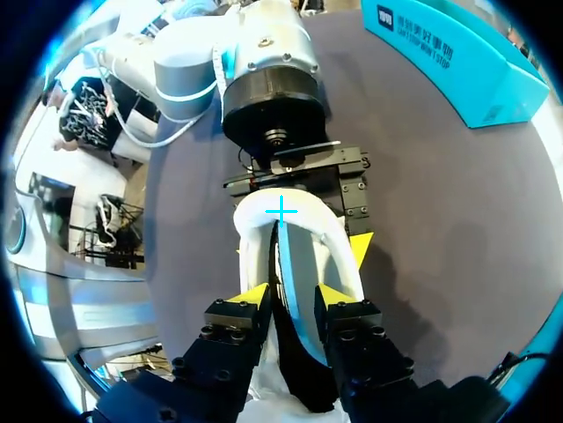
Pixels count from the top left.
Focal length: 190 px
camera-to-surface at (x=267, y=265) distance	0.13 m
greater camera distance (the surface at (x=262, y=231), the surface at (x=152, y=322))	The surface at (x=152, y=322)
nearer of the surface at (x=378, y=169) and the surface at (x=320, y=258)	The surface at (x=320, y=258)
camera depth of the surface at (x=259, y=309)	0.09 m
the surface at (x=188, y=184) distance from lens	0.28 m
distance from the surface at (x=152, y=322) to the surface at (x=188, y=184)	0.56 m
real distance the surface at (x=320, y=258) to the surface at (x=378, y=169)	0.13 m
